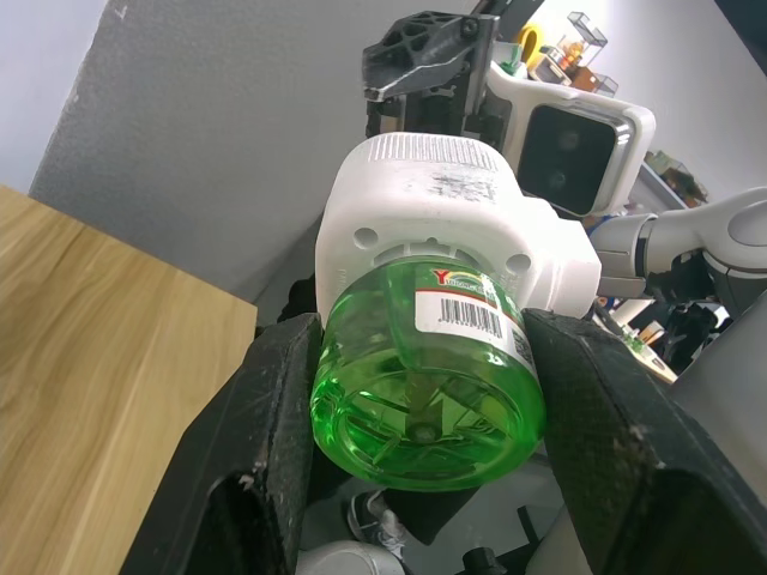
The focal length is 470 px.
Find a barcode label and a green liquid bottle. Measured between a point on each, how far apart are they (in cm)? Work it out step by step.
Barcode label: pixel (453, 314), depth ≈ 8.1 cm
Green liquid bottle: pixel (427, 400), depth ≈ 8.2 cm
Offset across the image ≈ 1.6 cm
Depth offset = 8.2 - 8.1 = 0.1 cm
Distance = √(offset across the image² + depth offset²) = √(1.6² + 0.1²) = 1.6 cm
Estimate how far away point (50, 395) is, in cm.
34.1
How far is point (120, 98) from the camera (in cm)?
64.1
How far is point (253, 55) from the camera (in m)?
0.639
